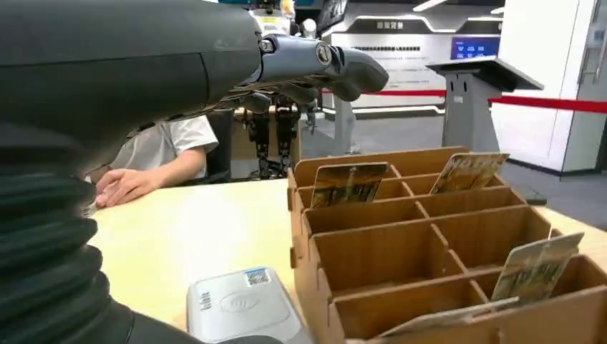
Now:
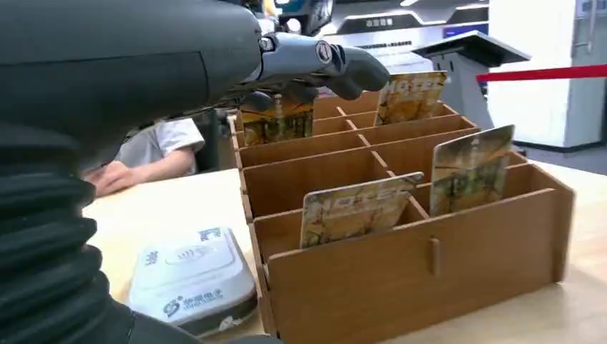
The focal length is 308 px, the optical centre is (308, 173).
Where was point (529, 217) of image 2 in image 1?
[583, 313]
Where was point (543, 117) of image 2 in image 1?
[544, 139]
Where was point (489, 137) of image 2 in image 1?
[559, 243]
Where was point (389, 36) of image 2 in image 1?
[398, 39]
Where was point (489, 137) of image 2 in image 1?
[559, 244]
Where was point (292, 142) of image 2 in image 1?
[354, 207]
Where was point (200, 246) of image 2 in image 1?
[250, 291]
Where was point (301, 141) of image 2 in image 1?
[363, 206]
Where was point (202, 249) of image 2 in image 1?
[254, 296]
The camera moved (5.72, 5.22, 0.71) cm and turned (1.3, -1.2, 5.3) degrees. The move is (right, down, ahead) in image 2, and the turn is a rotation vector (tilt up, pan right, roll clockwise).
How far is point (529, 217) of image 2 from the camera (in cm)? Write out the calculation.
Match in image 1: (583, 313)
Lens distortion: small
Without the rotation = (583, 313) rotated by (-1.3, 1.2, -5.3) degrees = (610, 297)
Parallax in x = 610 - 529 = 81 px
Pixels from centre = 610 - 308 = 302 px
Depth = (focal length * move right - pixels from centre * move ahead) / parallax = (308 * 5.72 - 302 * 0.71) / 81 = (1761.76 - 214.42) / 81 = 1547.34 / 81 = 19.1 cm
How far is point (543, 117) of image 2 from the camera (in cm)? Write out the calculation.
Match in image 1: (544, 139)
Lens distortion: small
Without the rotation = (544, 139) rotated by (-1.3, 1.2, -5.3) degrees = (550, 123)
Parallax in x = 550 - 543 = 7 px, too small to triangulate
Estimated depth: about 238.7 cm
